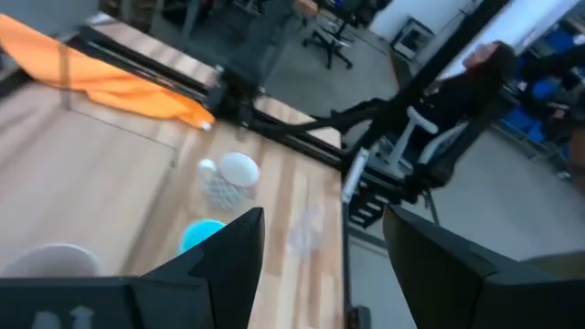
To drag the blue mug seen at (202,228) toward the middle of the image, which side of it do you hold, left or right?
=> right
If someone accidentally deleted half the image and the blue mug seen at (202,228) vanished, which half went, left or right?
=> left
